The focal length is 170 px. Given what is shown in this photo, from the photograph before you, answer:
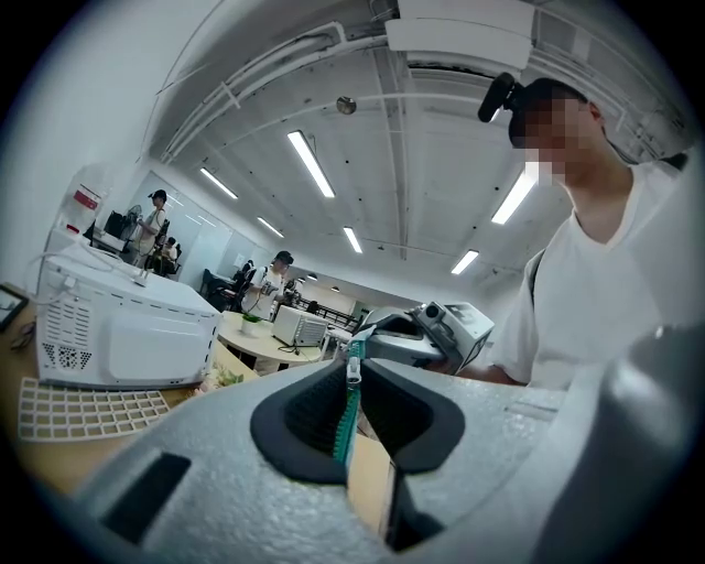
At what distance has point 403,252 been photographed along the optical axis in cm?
506.2

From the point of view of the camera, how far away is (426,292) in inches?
192.84

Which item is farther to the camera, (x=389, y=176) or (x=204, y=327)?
(x=389, y=176)

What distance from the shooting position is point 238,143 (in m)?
2.795

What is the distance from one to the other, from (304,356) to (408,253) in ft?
15.361

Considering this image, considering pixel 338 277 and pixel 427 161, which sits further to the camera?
pixel 338 277

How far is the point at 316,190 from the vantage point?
3.877 metres

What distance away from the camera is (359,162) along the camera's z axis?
270.2 cm

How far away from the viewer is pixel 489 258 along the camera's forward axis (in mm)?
3566

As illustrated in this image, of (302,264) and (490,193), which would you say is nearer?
(490,193)

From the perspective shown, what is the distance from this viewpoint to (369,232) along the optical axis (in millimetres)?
5014

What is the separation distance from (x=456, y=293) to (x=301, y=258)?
5.413 metres

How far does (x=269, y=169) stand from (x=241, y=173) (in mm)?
1089

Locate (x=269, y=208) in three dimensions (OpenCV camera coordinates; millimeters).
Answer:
(-2948, -2415, 5276)

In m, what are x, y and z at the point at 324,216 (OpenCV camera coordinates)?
(-0.883, -1.888, 4.963)

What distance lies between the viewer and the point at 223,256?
4.614 metres

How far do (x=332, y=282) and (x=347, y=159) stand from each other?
4095mm

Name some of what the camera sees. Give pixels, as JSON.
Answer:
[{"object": "teal zipper", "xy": [348, 415]}, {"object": "silver slider", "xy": [356, 370]}]
